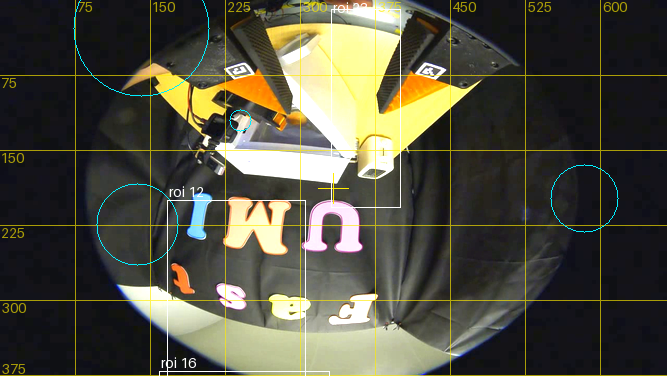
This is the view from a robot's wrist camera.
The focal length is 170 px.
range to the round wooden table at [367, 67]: 32.8 cm
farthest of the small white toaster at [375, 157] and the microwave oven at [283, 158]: the small white toaster
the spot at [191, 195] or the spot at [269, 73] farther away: the spot at [191, 195]
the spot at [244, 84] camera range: 8.4 cm
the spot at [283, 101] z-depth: 12.1 cm
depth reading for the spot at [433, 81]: 7.5 cm
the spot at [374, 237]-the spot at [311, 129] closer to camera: the spot at [311, 129]
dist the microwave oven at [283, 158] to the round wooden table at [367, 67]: 37.1 cm
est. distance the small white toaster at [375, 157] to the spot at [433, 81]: 58.4 cm
